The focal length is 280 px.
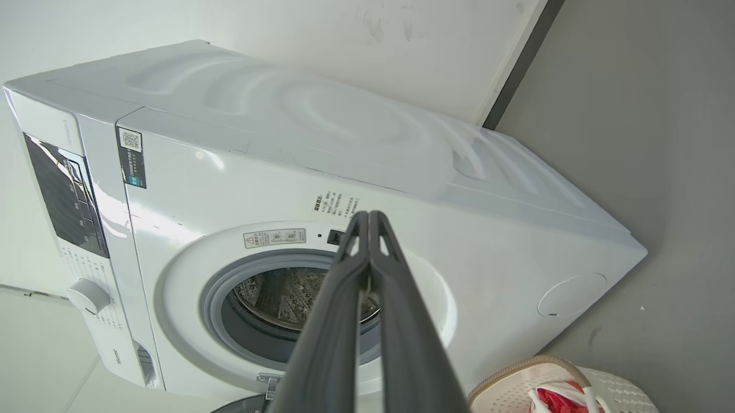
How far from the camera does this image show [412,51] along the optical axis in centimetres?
81.4

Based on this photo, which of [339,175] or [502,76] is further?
[502,76]

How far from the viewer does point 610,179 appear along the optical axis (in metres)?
0.54

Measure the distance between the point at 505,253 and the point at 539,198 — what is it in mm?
141

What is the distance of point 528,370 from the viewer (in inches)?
17.91

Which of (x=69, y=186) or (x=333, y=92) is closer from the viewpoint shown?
(x=69, y=186)

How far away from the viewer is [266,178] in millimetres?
310

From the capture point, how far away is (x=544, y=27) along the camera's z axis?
77.1cm

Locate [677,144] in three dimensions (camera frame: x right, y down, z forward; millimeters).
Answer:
(500, -96, 434)

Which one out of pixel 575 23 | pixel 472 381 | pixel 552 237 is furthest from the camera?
pixel 575 23

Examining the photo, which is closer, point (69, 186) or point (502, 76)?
point (69, 186)

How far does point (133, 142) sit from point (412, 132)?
0.43 meters

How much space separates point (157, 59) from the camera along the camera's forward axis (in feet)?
1.46

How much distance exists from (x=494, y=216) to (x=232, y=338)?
493 millimetres

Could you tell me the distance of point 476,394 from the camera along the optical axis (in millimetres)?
536

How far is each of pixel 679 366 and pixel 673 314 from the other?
71mm

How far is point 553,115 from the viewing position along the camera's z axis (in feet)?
2.33

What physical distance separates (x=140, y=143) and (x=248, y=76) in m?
0.30

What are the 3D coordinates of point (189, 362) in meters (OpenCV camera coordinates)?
(-0.334, 0.300, 0.523)

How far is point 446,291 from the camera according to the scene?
1.454 ft

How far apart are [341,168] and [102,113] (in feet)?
0.81

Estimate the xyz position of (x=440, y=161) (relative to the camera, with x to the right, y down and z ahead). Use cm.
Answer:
(12.3, -7.1, 47.1)

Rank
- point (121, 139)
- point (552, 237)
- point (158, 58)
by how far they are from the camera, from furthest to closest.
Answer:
1. point (158, 58)
2. point (552, 237)
3. point (121, 139)
